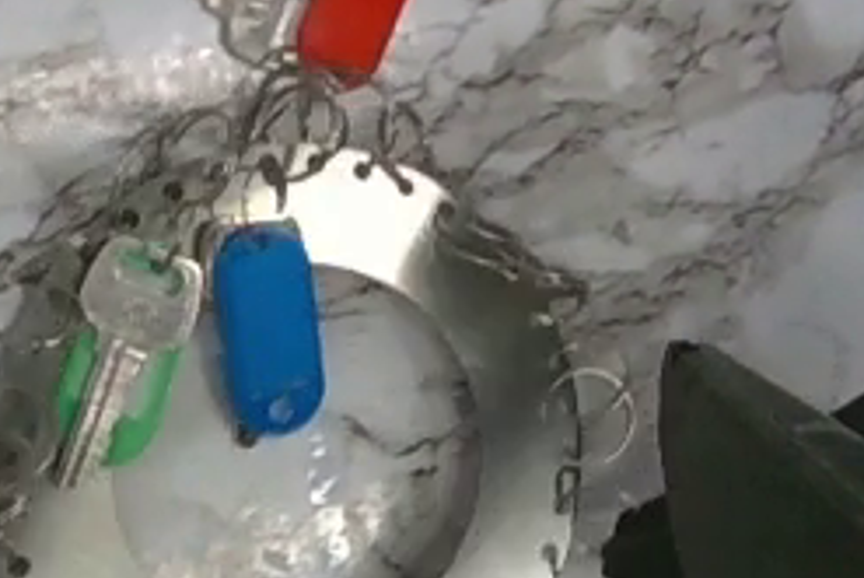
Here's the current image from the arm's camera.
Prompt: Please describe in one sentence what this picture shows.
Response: The picture shows keys and coloured plastic tags attached by small rings to a round, shiny metal piece with holes along its edge, resting on a marble-patterned surface, with a dark object at the lower right.

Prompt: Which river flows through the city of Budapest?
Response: The Danube

Prompt: What depth does the camera see the blue key near column 267, row 331 at? (Unit: cm) Just the number.
Response: 30.2

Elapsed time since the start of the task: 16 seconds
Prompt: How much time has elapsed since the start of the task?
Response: 16 seconds

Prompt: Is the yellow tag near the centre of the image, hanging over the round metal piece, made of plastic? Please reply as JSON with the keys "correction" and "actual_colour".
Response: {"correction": "The tag near the centre is not yellow; it is blue and appears to be plastic.", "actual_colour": "blue"}

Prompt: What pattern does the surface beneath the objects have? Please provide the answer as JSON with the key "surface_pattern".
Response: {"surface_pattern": "marble"}

Prompt: I'm curious how wide the blue key near column 267, row 331 is. (Unit: cm) Just the number.
Response: 2.3

